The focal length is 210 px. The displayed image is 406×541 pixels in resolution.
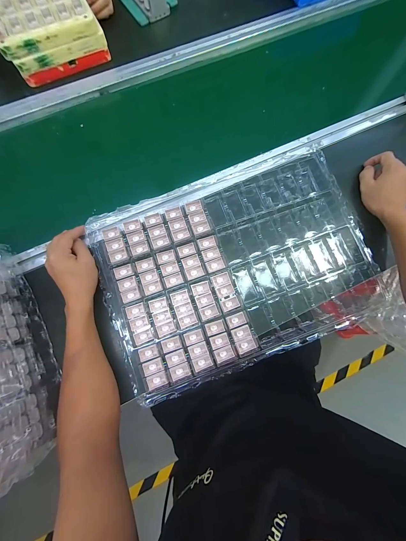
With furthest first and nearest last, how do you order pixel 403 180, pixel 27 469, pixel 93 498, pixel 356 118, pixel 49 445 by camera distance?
pixel 356 118 > pixel 403 180 > pixel 49 445 > pixel 27 469 > pixel 93 498

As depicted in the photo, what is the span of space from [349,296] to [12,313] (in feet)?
2.008

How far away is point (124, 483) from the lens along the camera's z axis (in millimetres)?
272

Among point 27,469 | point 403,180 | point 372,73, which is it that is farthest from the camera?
point 372,73

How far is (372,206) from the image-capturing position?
419 millimetres

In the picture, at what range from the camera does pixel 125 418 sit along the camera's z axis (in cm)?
104.6

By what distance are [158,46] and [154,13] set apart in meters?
0.058

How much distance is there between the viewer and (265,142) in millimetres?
761

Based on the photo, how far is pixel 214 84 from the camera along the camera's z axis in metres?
0.607

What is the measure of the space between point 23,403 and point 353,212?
687 mm

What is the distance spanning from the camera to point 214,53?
51.9 cm

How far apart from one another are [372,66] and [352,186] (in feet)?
3.128

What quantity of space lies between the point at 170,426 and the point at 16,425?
285 mm

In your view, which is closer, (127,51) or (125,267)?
(125,267)

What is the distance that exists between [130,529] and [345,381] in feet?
4.021

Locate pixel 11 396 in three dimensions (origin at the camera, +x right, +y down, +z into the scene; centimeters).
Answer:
(-27.1, 17.8, 29.2)

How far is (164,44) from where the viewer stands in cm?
57.1

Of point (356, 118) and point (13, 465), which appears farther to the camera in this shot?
point (356, 118)

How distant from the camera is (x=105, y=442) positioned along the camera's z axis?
0.931 feet

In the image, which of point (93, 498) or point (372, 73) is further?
point (372, 73)

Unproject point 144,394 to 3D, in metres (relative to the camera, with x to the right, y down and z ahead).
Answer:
(-0.099, 0.208, 0.347)

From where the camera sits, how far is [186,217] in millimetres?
415

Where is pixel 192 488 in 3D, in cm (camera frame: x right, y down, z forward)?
(-1.2, 25.5, 24.1)
